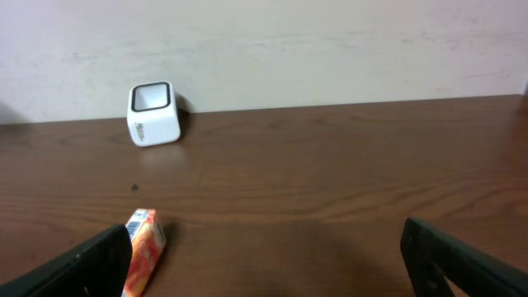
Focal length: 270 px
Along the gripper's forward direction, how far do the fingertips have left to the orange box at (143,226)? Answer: 12.9 cm.
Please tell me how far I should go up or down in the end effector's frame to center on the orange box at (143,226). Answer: Down by 10.4 cm.
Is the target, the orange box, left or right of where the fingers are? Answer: Left.
